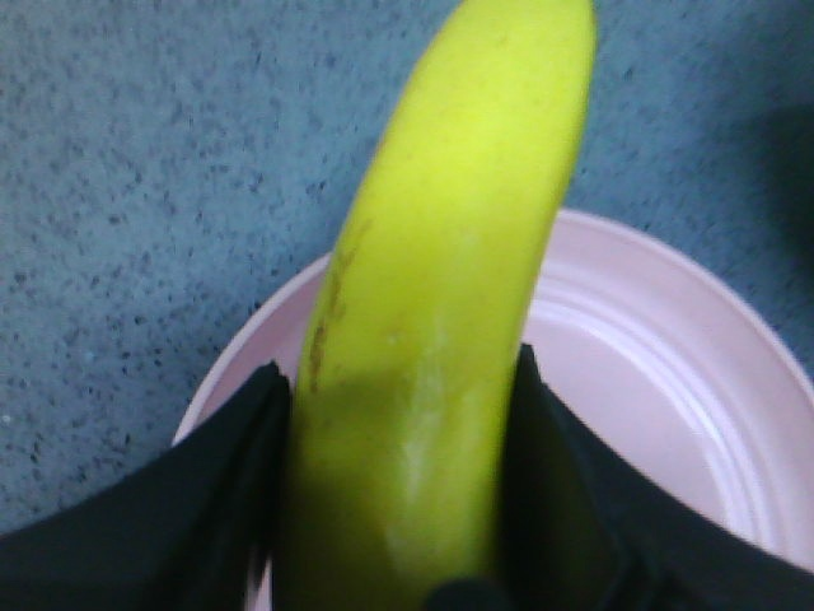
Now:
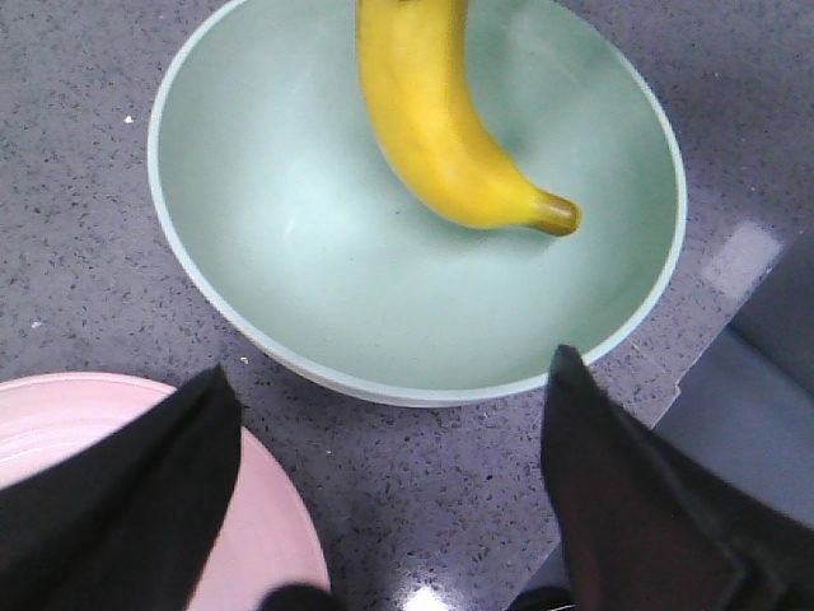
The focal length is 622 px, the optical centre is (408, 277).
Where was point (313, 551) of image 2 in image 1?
out of view
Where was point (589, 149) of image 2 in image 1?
out of view
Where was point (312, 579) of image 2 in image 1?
out of view
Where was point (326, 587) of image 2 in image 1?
out of view
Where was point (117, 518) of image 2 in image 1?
on the gripper
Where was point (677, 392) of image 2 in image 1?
out of view
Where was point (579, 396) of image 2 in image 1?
on the gripper
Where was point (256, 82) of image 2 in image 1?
out of view
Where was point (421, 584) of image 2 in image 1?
out of view
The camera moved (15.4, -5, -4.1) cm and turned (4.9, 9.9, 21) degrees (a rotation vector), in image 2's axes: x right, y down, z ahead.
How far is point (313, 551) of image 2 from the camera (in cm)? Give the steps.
In image 1: out of view, so can't triangulate
Estimated depth ≈ 22.8 cm
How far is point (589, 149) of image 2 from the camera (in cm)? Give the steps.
In image 1: out of view, so can't triangulate
Estimated depth ≈ 27.5 cm
